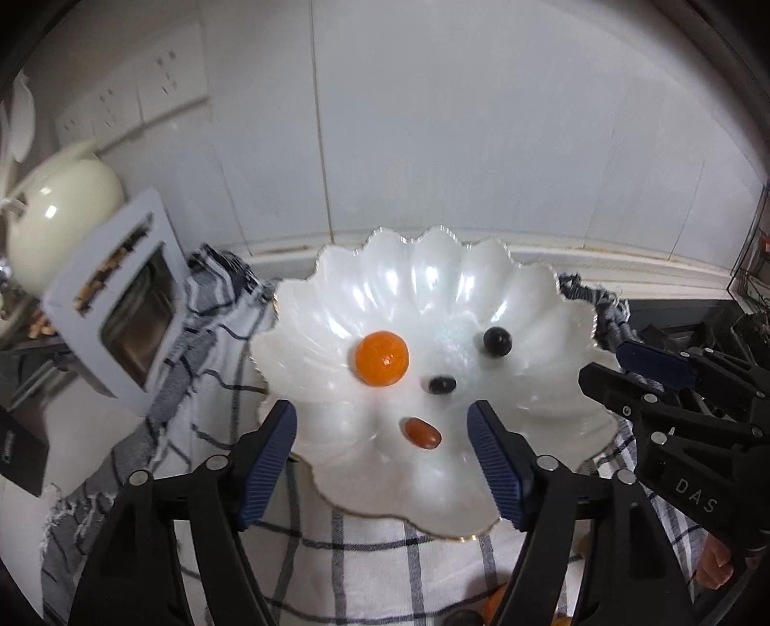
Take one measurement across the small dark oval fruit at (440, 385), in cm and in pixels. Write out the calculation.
True size ≈ 2.4 cm
Opposite edges: (427, 385), (456, 385)
Size in the image = 456 - 427 = 29 px
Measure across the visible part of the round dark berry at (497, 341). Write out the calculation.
True size ≈ 2.8 cm
Opposite edges: (497, 326), (497, 358)
Size in the image = 358 - 326 = 32 px
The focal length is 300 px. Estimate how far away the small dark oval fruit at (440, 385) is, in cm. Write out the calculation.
Distance = focal length · true size / size in the image = 300 · 2.4 / 29 = 24.8 cm
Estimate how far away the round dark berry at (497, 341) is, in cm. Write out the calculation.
Distance = focal length · true size / size in the image = 300 · 2.8 / 32 = 26.2 cm
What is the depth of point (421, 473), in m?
0.19
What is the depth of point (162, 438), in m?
0.20
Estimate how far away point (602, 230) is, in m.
0.32
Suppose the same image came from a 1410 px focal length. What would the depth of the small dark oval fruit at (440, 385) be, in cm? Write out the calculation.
Distance = focal length · true size / size in the image = 1410 · 2.4 / 29 = 116.7 cm
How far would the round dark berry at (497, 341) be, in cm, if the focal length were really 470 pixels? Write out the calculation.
Distance = focal length · true size / size in the image = 470 · 2.8 / 32 = 41.1 cm
